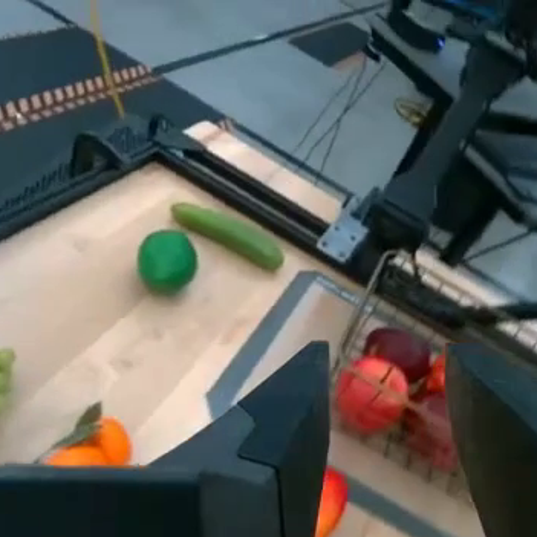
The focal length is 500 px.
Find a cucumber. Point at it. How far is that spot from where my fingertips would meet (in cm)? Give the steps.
Where the fingertips would meet: pixel (385, 366), depth: about 11.0 cm
Cucumber: pixel (214, 224), depth: about 66.6 cm
Forward = object depth - fingertip depth = 66.6 - 11.0 = 55.6 cm
Right of the fingertips: about -17.7 cm
Down from the fingertips: about -9.4 cm
Total distance = sqrt(forward^2 + right^2 + down^2) = sqrt(55.6^2 + (-17.7)^2 + (-9.4)^2) = 59.1 cm
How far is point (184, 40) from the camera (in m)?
3.063
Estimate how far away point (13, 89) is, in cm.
204.5
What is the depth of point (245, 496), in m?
0.049
